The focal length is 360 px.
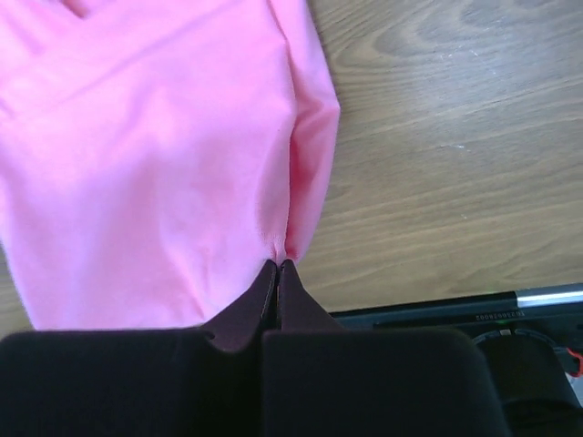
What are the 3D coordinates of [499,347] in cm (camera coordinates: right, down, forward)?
(14.9, 9.2, 25.6)

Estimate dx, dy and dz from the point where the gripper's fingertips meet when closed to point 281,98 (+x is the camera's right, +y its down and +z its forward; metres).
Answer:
(-0.001, -0.086, 0.046)

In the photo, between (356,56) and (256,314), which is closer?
(256,314)

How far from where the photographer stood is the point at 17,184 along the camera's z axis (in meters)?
0.247

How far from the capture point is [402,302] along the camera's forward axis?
0.282 meters

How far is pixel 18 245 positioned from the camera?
264 mm

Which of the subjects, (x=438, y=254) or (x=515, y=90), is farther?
(x=438, y=254)

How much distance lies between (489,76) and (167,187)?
0.647 feet

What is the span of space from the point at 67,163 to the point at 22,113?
0.040 meters

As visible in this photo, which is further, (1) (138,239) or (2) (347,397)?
(1) (138,239)

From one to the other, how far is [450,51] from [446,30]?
0.033ft

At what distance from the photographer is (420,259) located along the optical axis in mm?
255

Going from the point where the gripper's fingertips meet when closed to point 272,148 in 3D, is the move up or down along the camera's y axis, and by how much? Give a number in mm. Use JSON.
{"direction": "up", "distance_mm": 60}

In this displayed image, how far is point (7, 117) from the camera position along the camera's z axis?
23.0cm

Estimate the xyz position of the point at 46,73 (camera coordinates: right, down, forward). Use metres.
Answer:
(-0.148, -0.088, 0.211)

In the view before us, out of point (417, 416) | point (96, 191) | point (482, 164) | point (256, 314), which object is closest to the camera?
point (417, 416)

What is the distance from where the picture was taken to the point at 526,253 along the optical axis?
0.238 meters

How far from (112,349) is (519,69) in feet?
0.698

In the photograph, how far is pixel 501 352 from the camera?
252 mm

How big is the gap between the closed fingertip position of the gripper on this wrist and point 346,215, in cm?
10.6

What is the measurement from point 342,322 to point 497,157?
0.179 m

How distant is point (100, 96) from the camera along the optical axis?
0.212m

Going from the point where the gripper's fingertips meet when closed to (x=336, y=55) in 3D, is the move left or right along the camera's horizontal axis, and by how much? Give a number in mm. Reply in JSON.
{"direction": "right", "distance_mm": 28}

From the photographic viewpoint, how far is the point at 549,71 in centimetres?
17.5

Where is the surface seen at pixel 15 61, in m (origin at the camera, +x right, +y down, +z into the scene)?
(-0.166, -0.095, 0.210)

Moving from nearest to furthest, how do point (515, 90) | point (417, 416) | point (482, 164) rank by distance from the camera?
point (417, 416)
point (515, 90)
point (482, 164)

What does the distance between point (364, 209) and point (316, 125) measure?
0.069 metres
